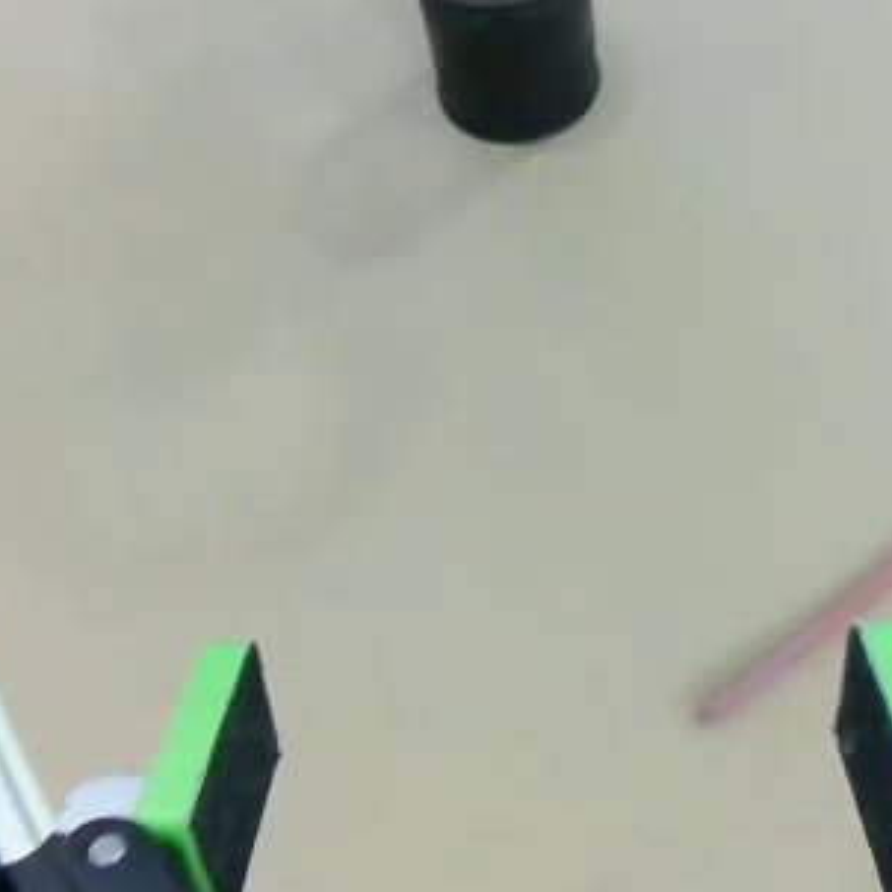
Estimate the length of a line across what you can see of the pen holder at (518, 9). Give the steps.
Actual span ≈ 7.1 cm
Endpoints: (424, 15), (589, 5)
Span in pixels = √((589 - 424)² + (15 - 5)²) = 165 px
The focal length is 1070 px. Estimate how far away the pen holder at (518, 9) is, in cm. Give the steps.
Distance = focal length × actual span / span in pixels = 1070 × 7.1 / 165 = 46.0 cm
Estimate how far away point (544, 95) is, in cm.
48.5
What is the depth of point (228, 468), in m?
0.452
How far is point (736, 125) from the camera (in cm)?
50.5
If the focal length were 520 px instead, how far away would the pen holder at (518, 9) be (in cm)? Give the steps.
Distance = focal length × actual span / span in pixels = 520 × 7.1 / 165 = 22.4 cm
